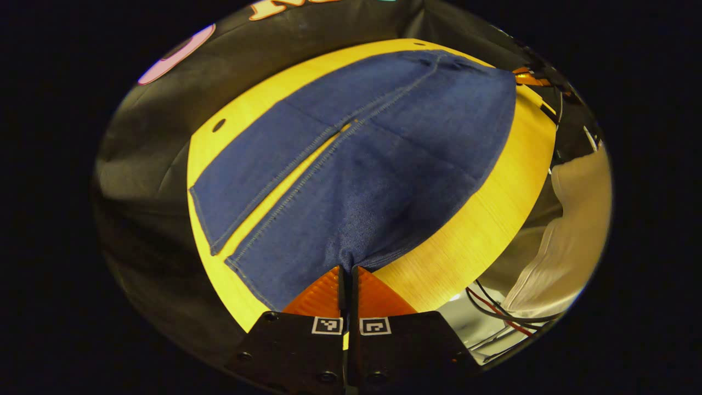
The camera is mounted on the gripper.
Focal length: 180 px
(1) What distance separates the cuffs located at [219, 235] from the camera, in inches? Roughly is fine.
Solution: Approximately 9 inches.
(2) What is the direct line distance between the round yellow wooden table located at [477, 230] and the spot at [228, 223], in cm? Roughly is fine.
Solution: Approximately 34 centimeters.
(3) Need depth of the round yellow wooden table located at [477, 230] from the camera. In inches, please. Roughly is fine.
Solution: Approximately 6 inches.
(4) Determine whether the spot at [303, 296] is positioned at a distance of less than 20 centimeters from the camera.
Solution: Yes.
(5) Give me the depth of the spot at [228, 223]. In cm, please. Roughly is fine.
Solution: Approximately 22 centimeters.
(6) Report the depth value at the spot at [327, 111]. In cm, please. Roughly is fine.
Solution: Approximately 26 centimeters.
